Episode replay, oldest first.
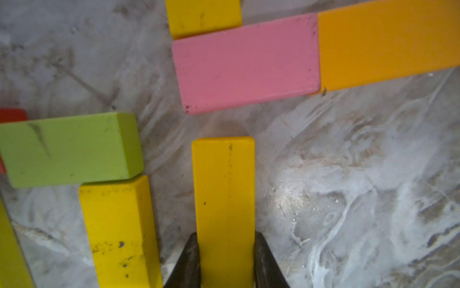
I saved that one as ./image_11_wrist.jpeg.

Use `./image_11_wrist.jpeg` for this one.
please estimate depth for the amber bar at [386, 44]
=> 6.7cm
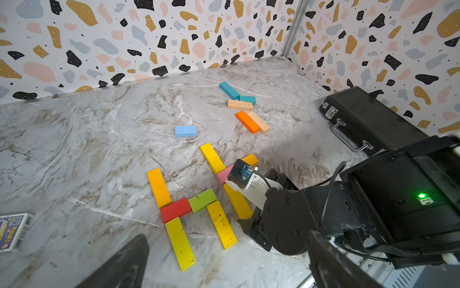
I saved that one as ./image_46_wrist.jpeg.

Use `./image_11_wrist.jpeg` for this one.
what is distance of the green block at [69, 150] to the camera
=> 7.6cm
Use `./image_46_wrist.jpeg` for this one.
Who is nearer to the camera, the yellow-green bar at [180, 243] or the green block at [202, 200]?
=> the yellow-green bar
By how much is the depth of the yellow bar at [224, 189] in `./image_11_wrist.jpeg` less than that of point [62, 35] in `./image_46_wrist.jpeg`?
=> 35.3cm
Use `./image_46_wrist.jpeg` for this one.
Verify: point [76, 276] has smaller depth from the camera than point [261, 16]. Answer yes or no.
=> yes
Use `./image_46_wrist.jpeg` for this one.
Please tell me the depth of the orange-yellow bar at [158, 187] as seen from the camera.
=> 36.7cm
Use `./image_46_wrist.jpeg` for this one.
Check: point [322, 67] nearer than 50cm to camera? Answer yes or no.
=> no
